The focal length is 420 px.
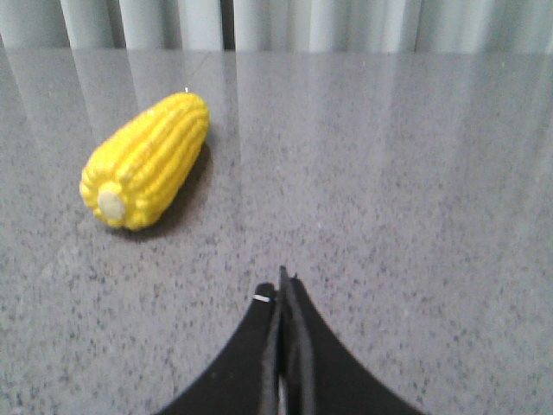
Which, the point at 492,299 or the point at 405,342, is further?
the point at 492,299

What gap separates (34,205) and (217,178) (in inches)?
4.77

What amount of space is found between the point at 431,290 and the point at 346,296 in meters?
0.043

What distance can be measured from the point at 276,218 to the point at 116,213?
9.5 cm

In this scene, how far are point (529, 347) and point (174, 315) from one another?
15.7 cm

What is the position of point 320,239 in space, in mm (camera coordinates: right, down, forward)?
(27, 25, 250)

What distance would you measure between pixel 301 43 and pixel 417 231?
494mm

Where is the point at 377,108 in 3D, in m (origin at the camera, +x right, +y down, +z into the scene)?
(0.108, -0.093, 0.446)

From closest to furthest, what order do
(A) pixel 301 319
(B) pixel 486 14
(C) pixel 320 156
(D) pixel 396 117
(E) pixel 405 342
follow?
(A) pixel 301 319 → (E) pixel 405 342 → (C) pixel 320 156 → (D) pixel 396 117 → (B) pixel 486 14

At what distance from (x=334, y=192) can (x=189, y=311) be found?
0.455 ft

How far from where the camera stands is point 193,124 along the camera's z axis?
315 millimetres

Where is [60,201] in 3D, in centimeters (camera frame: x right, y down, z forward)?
(-14.3, 0.2, 28.7)

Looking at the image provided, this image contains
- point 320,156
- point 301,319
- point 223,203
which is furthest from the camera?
point 320,156

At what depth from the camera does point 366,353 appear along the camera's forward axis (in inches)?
7.15

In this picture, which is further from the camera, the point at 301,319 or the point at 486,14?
the point at 486,14

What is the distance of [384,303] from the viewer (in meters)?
0.206

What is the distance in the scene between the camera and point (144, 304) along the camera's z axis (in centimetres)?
20.5

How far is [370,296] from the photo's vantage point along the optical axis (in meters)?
0.210

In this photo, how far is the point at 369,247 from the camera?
0.243m

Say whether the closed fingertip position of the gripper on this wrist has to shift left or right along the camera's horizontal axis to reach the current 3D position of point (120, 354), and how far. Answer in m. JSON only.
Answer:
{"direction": "left", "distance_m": 0.068}

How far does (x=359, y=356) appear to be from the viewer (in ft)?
0.590

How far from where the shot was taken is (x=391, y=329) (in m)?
0.192

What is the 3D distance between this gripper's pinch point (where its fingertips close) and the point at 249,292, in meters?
0.098

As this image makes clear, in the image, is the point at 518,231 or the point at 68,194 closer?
the point at 518,231

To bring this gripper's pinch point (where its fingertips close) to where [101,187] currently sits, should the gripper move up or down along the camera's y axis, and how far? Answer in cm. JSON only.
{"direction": "up", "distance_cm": 3.8}

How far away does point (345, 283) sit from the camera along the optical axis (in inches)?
8.59

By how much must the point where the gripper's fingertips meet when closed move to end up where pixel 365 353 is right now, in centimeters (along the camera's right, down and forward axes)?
(3.6, 3.4, 6.5)
